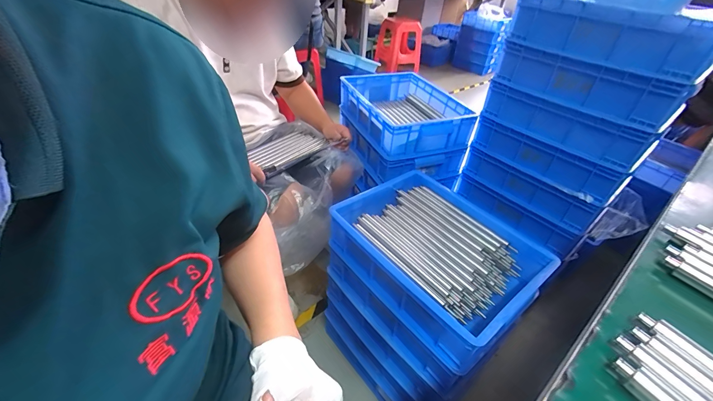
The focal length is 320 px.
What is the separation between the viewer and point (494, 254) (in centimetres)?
68.7

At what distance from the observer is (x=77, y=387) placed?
15.2cm

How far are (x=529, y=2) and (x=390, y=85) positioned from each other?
0.515 meters

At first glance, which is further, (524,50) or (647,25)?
(524,50)

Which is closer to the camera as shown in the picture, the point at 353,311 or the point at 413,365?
the point at 413,365

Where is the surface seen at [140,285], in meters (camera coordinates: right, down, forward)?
(-0.119, 0.047, 0.175)

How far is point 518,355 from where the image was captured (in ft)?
3.255

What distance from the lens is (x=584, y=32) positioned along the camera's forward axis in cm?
68.7

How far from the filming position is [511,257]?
27.22 inches

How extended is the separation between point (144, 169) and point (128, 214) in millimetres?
26

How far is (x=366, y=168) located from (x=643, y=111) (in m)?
0.687

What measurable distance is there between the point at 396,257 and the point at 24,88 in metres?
0.581

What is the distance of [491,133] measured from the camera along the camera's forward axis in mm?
952

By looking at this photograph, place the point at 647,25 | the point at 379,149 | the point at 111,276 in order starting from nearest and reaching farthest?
the point at 111,276 < the point at 647,25 < the point at 379,149

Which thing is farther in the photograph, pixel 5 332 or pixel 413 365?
pixel 413 365

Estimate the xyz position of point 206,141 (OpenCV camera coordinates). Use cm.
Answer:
(-9.9, -3.9, 20.9)

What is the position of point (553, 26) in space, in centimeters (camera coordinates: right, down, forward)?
(44.3, -39.0, 71.2)

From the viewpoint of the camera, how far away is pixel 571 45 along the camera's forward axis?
2.320 ft

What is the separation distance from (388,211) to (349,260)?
0.485 ft

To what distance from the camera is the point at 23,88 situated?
0.127m

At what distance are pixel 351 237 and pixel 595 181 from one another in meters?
0.626

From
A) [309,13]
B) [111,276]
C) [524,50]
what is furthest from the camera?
[309,13]

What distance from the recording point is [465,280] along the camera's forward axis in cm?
61.8
